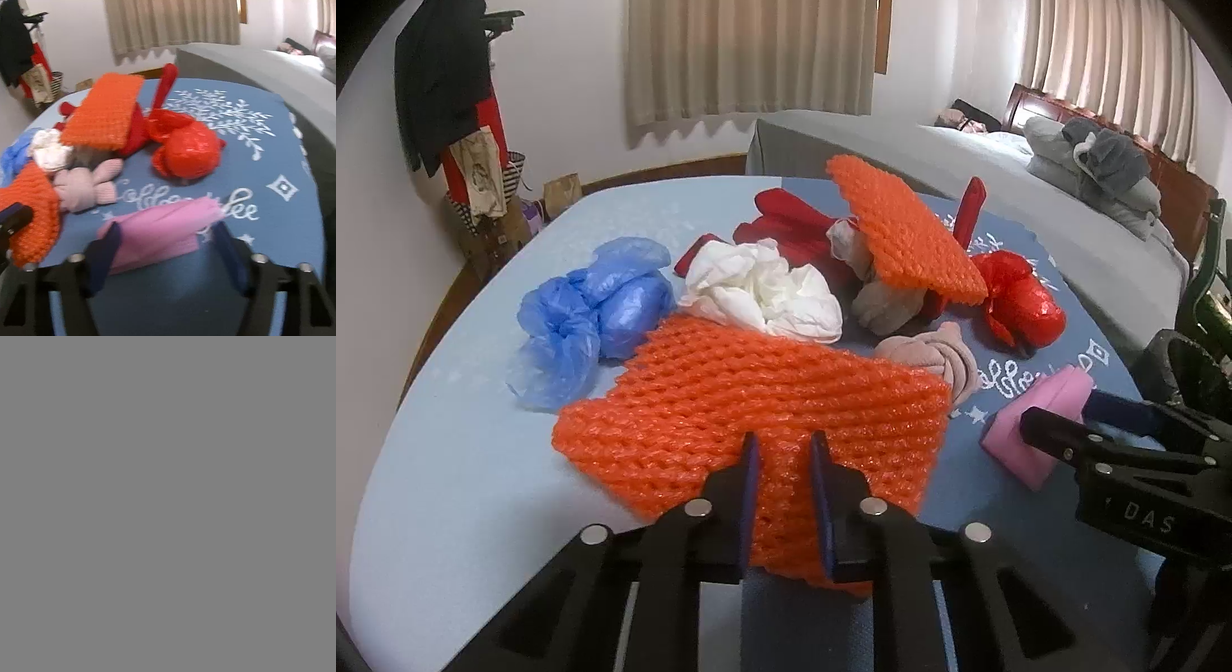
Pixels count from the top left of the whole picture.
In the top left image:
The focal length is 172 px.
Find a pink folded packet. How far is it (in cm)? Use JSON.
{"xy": [165, 231], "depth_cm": 10.9}
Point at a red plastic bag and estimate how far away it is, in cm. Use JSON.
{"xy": [187, 153], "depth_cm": 12.8}
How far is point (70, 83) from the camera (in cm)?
155.4
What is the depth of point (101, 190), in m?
0.14
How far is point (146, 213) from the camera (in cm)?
11.6
